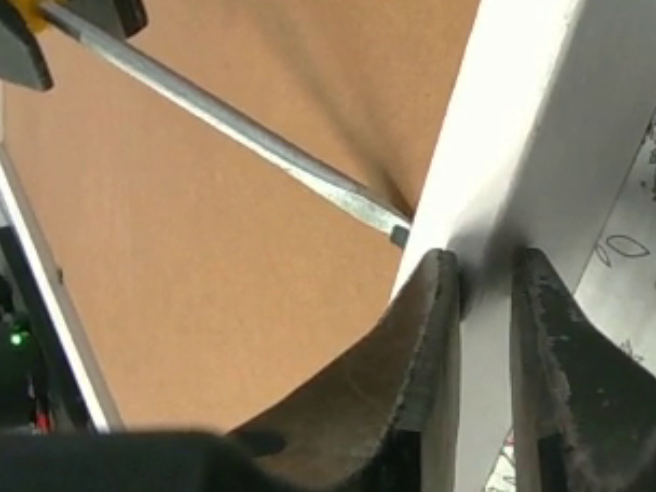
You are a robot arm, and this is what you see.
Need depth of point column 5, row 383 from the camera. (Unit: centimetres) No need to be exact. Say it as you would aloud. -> fifty-six centimetres
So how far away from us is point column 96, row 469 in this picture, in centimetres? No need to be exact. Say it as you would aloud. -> four centimetres
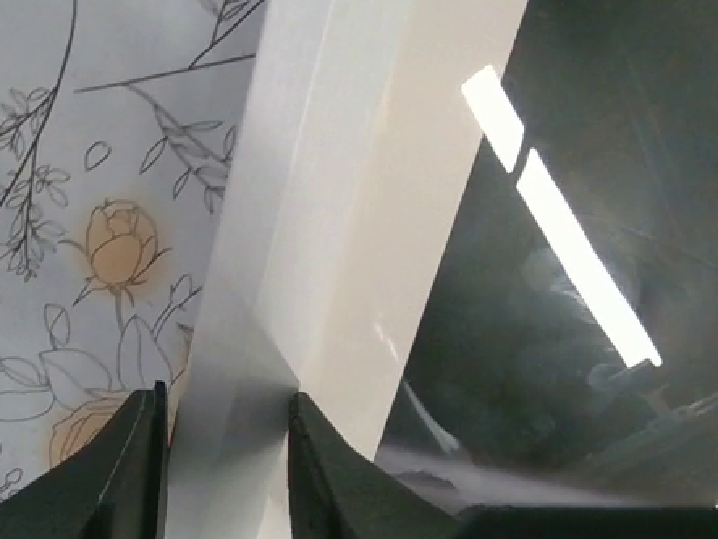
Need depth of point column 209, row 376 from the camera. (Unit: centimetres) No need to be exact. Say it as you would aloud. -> fourteen centimetres
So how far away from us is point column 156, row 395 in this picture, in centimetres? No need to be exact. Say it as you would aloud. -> thirteen centimetres
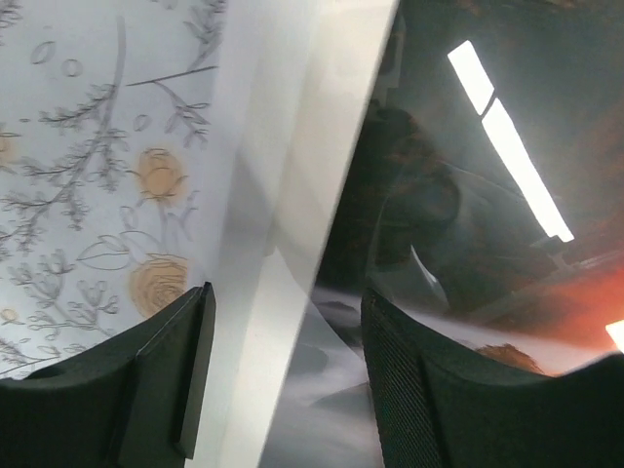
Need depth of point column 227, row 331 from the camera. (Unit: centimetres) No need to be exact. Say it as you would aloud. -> nineteen centimetres
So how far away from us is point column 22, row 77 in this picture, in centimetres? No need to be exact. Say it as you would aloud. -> fifteen centimetres
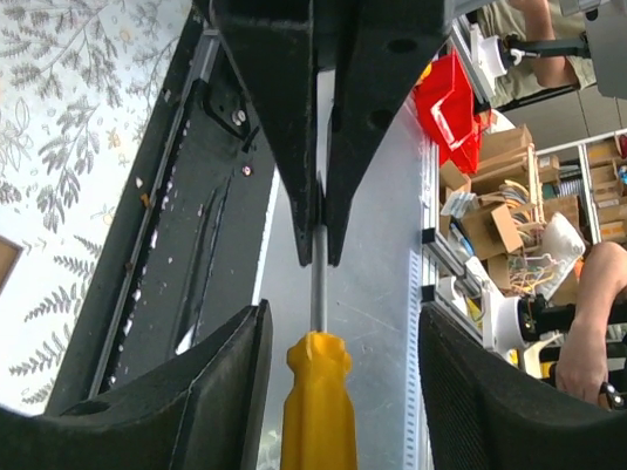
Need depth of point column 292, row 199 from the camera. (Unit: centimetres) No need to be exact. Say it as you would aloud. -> eighteen centimetres
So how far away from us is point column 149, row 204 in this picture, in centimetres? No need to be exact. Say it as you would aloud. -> forty-two centimetres
